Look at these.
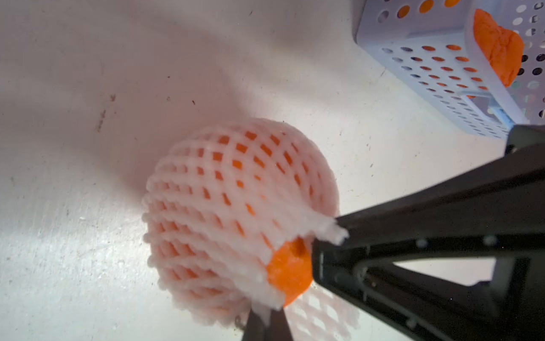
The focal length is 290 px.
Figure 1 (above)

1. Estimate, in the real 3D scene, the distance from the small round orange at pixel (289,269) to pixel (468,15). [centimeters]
15.6cm
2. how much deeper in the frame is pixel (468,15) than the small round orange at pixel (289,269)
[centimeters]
5.2cm
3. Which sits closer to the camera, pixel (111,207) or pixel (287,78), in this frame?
pixel (111,207)
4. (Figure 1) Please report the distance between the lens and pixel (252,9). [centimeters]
15.8cm
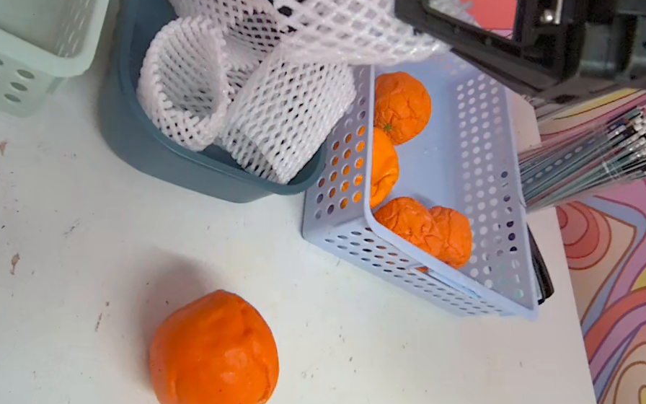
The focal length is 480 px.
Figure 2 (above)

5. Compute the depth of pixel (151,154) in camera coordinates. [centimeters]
28.4cm
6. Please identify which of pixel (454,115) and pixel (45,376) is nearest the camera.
pixel (45,376)
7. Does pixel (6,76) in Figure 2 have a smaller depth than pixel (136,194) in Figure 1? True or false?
false
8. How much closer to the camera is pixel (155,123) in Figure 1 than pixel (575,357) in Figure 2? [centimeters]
58.9cm
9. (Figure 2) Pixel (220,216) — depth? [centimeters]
35.8cm
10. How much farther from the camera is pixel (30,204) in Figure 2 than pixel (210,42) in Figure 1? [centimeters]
11.7cm
